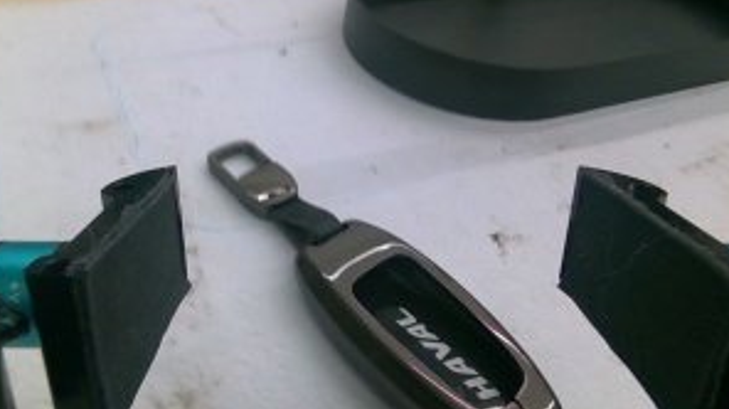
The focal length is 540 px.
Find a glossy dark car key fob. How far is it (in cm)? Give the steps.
Location: (397, 311)
Edges: (341, 341), (418, 252)
Apparent size = sqrt((418 - 341)^2 + (341 - 252)^2) = 118 px
Real size ≈ 3.7 cm
Distance = focal length * real size / apparent size = 540 * 3.7 / 118 = 16.9 cm
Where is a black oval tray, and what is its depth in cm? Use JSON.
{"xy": [616, 18], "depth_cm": 37.5}
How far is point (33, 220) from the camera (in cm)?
19.2
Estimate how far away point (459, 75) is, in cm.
25.2
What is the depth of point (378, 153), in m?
0.24
